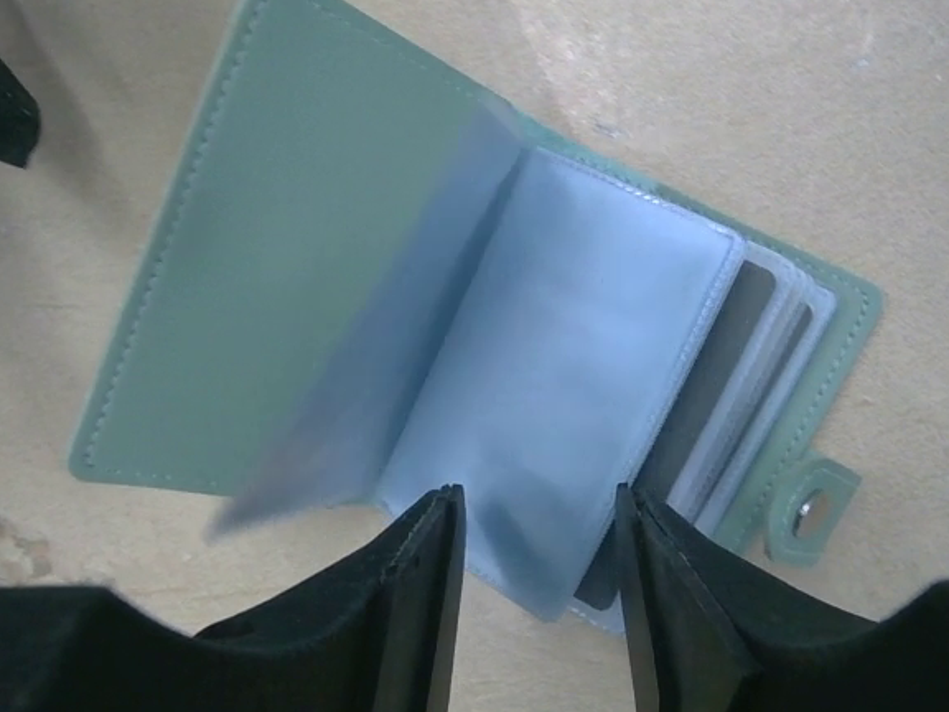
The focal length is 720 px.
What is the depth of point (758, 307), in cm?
15.0
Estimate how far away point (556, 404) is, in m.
0.15
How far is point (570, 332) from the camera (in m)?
0.15
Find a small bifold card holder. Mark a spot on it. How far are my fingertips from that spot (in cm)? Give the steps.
Where the fingertips would meet: at (538, 520), depth ≈ 14.6 cm
Small bifold card holder: at (437, 307), depth ≈ 16.4 cm
Forward = object depth − fingertip depth = 16.4 − 14.6 = 1.8 cm
Right of the fingertips ≈ -2.3 cm
Down from the fingertips ≈ -4.4 cm
Total distance = √(forward² + right² + down²) = √(1.8² + (-2.3)² + (-4.4)²) = 5.3 cm
